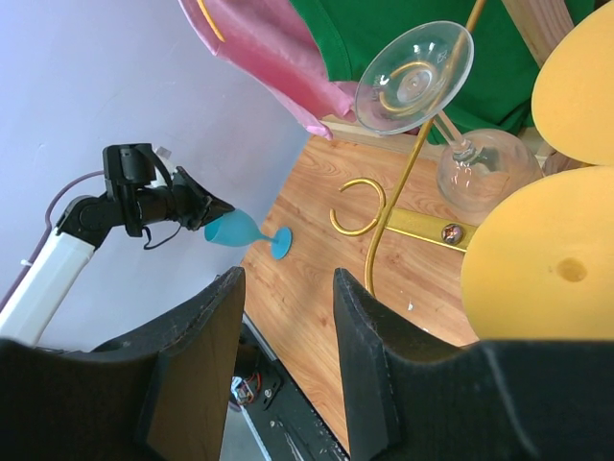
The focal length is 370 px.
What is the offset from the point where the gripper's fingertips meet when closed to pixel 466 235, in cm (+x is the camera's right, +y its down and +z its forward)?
(7.6, -1.6, 1.1)

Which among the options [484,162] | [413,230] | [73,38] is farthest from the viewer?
[73,38]

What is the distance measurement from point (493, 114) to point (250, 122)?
583 mm

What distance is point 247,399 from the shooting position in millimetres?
730

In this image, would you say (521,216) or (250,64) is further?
(250,64)

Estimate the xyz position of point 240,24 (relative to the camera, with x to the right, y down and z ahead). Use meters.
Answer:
(-0.068, -0.216, 0.394)

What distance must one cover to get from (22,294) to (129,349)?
0.547 meters

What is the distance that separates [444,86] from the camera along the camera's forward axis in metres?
0.183

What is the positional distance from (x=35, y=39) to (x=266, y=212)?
591 millimetres

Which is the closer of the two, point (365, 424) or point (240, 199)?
point (365, 424)

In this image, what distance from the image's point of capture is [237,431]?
0.722 metres

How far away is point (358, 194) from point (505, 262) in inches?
22.78

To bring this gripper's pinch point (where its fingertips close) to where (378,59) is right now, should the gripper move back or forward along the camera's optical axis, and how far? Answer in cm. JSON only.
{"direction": "forward", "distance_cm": 6.9}

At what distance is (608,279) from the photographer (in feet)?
0.372

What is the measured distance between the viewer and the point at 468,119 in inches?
17.62

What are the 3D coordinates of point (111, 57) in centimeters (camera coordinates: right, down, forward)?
(-37.2, -32.9, 71.3)

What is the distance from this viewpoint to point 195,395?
0.081 m

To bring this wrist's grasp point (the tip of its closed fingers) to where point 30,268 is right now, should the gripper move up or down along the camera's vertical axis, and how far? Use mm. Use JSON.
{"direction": "down", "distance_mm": 35}

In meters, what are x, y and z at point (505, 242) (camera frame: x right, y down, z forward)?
(0.079, 0.006, 0.145)

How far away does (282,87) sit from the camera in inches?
18.07

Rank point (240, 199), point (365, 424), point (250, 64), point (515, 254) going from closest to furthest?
point (365, 424)
point (515, 254)
point (250, 64)
point (240, 199)

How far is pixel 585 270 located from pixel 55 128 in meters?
0.845

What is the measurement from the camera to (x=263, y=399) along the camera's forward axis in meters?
0.696

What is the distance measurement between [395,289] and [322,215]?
251 mm

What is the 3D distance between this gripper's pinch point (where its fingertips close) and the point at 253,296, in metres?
0.721

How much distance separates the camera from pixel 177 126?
0.819m

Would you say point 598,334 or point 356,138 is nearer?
point 598,334
